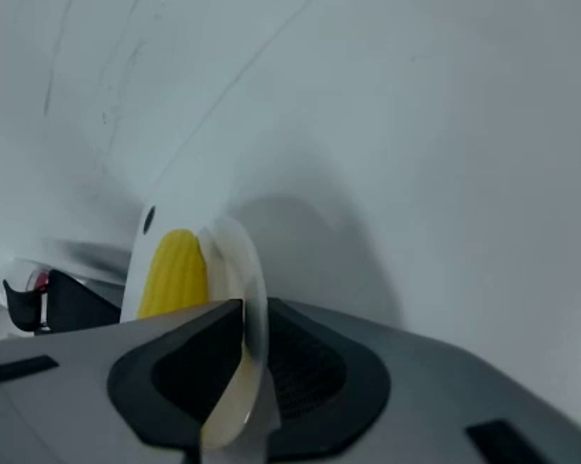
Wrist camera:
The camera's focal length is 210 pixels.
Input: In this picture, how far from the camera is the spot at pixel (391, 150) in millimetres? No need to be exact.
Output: Approximately 103 mm.
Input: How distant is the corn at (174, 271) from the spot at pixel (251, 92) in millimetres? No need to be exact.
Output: Approximately 240 mm.
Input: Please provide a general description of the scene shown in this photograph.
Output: A gripper with dark finger pads holds the edge of a white, curved, dish-like object above a pale, scuffed surface. A yellow, ridged object resembling an ear of corn is visible behind the white rim. A black object is partly visible at the left side, and the lighting is dim.
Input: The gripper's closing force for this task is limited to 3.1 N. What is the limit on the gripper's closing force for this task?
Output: 3.1 N
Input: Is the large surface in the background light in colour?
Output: Yes, the background surface is light in colour.
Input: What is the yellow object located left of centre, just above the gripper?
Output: An ear of corn, possibly a toy
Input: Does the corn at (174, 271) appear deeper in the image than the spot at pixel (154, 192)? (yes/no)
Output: No.
